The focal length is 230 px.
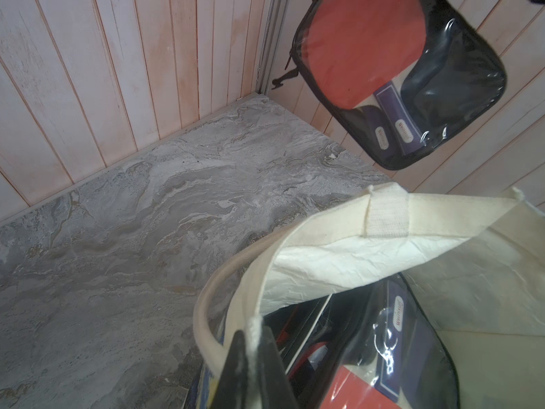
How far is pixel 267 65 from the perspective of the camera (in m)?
0.715

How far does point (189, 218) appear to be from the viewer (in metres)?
0.421

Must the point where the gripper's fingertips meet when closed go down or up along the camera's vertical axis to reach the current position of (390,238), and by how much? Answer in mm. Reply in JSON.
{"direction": "up", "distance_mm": 31}

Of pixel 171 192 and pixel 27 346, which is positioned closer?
pixel 27 346

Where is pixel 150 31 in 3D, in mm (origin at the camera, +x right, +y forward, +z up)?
(-220, 398, 290)

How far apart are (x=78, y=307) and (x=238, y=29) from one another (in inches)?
24.90

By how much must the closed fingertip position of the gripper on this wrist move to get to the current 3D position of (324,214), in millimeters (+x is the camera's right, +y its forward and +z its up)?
(40, 52, 46)

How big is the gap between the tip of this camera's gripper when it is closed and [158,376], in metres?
0.285

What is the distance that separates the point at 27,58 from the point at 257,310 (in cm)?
44.1

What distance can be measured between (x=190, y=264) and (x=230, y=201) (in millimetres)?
147

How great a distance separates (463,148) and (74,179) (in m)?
0.879

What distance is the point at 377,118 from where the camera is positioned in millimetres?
379

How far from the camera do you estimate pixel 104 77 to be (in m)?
0.373

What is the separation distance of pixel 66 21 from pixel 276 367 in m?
0.468

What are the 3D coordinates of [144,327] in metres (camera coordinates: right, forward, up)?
(-0.184, 0.308, -0.164)

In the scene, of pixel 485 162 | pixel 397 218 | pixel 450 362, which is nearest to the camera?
pixel 397 218

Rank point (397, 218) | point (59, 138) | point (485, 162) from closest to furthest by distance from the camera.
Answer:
point (397, 218)
point (59, 138)
point (485, 162)

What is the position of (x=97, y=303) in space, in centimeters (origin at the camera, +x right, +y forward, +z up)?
(-25.4, 30.7, -13.5)

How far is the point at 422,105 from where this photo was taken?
1.155ft

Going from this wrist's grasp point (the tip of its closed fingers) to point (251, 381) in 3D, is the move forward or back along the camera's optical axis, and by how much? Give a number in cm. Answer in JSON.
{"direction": "back", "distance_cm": 2.8}

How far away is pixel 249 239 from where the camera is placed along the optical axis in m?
0.432

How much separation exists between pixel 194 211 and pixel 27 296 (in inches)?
10.34

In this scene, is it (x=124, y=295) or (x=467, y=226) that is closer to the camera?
(x=467, y=226)

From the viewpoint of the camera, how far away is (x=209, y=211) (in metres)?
0.442

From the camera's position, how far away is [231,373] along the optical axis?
0.067 metres

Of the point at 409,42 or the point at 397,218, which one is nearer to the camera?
the point at 397,218

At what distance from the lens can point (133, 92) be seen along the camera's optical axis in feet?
1.401
